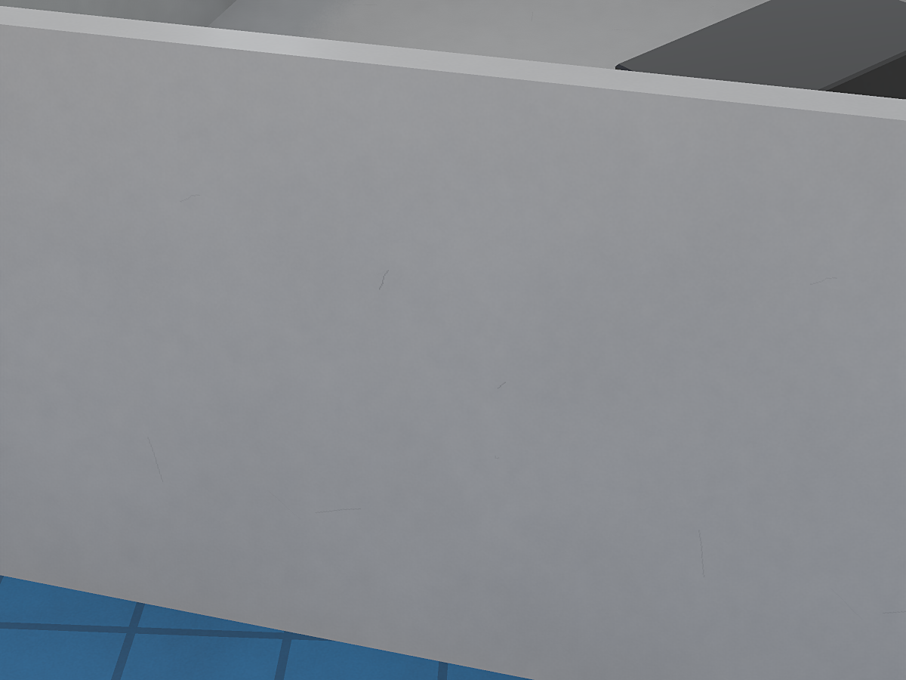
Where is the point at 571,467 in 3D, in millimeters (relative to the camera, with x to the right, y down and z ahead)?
(28, 30, 349)

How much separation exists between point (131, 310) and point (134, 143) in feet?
0.15

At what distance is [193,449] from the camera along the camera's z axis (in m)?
0.38

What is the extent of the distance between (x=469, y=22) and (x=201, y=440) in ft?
1.50

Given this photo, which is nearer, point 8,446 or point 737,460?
point 737,460

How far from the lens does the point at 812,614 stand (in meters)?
0.35

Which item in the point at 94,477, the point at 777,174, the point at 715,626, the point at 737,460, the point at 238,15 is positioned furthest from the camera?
the point at 238,15

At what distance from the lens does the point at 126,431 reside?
0.38m

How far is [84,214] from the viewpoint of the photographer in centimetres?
34.6

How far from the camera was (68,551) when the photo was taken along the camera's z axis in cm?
41.1

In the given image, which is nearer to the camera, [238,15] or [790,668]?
[790,668]

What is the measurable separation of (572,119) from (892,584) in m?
0.14

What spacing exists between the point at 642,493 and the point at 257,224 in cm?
11.0

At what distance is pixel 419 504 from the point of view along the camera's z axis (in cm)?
36.7

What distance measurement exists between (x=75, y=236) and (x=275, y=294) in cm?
5.1

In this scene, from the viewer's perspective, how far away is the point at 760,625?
36.0 cm

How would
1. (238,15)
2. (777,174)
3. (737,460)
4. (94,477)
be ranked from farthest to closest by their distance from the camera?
(238,15) → (94,477) → (737,460) → (777,174)

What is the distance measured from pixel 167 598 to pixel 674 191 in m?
0.20

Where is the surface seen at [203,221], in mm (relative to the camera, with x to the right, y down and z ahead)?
(-58, -27, 338)

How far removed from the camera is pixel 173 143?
0.33m

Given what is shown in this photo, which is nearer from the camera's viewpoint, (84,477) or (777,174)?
(777,174)

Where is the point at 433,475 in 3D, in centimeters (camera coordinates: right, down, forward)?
(-0.5, 3.3, 36.1)

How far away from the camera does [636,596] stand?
365mm
